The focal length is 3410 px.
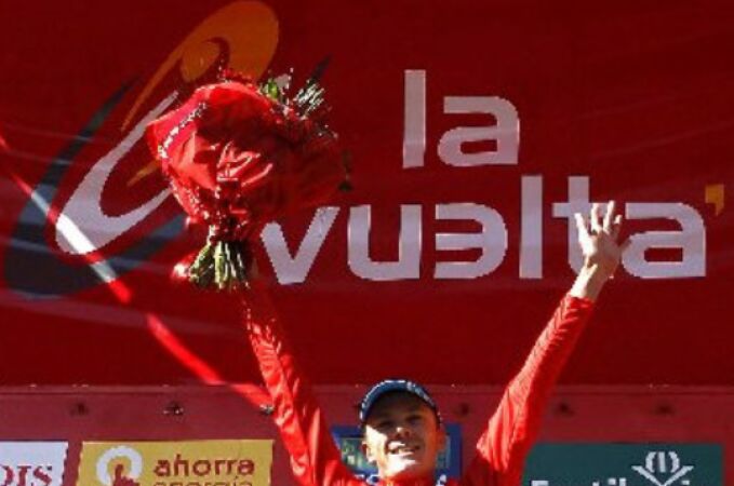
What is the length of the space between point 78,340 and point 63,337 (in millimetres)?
43

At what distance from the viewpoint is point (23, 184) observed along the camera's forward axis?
887cm

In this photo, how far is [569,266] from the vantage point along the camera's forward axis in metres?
8.39

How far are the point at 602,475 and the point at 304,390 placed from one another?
2.47m

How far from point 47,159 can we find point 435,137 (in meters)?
1.03

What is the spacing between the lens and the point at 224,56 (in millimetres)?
8953

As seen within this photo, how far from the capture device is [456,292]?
8.45m

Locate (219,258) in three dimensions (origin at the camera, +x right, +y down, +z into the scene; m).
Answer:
(-0.25, 0.03, 5.82)

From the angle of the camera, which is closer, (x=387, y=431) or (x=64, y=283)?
(x=387, y=431)

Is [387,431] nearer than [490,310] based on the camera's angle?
Yes

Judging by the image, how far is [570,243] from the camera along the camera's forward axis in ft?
27.6

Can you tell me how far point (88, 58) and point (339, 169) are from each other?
2.89 metres

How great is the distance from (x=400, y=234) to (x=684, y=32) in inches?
34.9

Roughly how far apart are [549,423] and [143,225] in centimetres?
129

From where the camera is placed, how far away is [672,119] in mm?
8516

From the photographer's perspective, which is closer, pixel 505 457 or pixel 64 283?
pixel 505 457

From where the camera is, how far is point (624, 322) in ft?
27.1

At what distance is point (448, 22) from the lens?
348 inches

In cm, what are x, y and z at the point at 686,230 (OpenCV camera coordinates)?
(78, -3, 835)

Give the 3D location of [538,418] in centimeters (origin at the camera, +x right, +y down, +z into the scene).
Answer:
(28, 29, 556)

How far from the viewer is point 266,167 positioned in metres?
6.04
